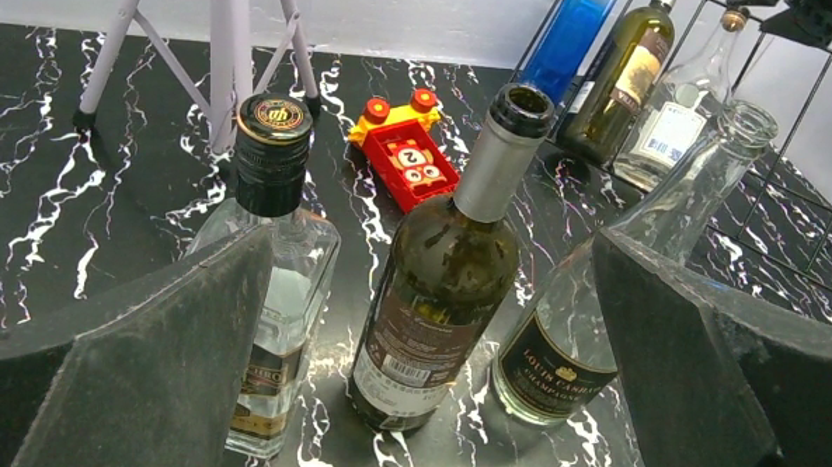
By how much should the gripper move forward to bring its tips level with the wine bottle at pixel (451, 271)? 6.6 centimetres
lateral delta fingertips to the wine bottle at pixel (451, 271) 0.8 centimetres right
